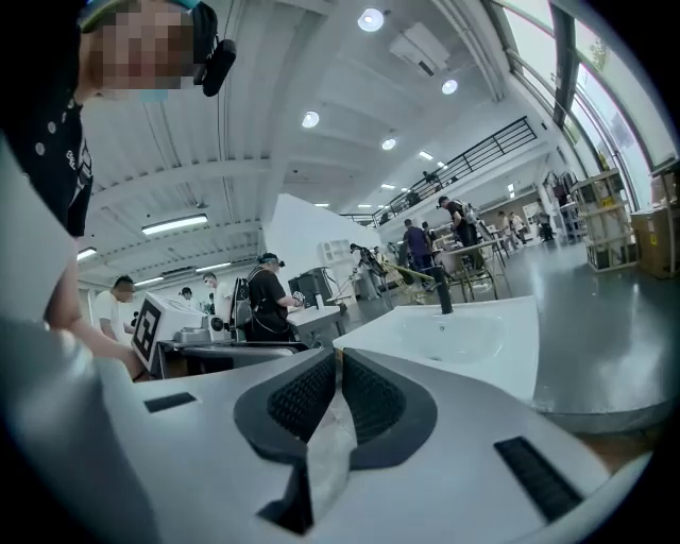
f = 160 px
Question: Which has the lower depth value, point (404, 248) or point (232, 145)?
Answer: point (232, 145)

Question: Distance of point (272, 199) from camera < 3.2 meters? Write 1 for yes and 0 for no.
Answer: 1

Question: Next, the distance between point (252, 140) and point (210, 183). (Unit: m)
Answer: 0.99

